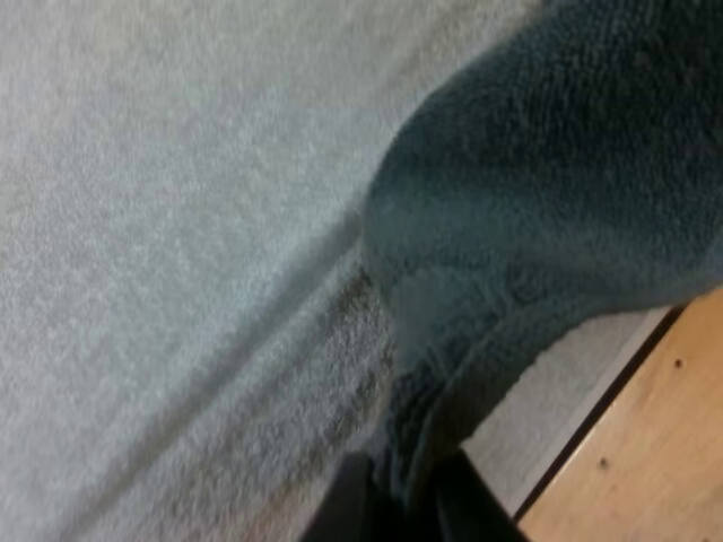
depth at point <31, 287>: 40.6 centimetres
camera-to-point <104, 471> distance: 39.8 centimetres
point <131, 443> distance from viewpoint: 39.8 centimetres
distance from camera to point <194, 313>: 39.9 centimetres
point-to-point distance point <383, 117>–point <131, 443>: 23.6 centimetres
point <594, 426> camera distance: 37.7 centimetres
